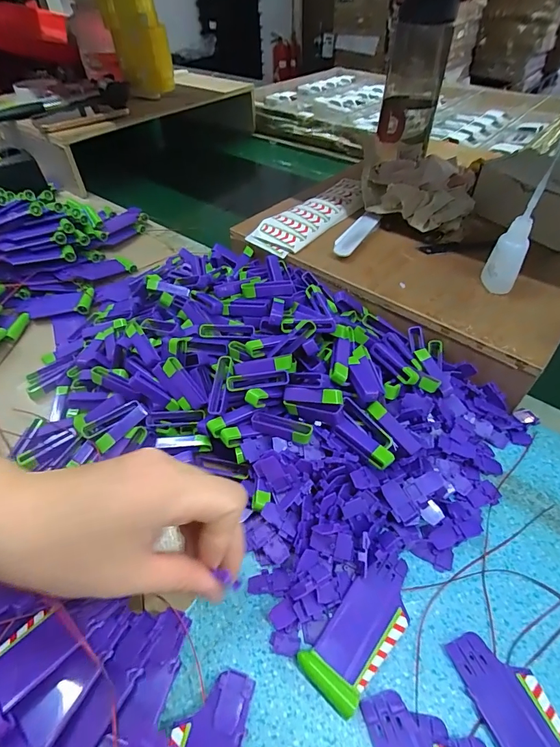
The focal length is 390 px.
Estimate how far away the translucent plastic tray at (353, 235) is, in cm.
42.9
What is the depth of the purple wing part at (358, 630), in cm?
23.4
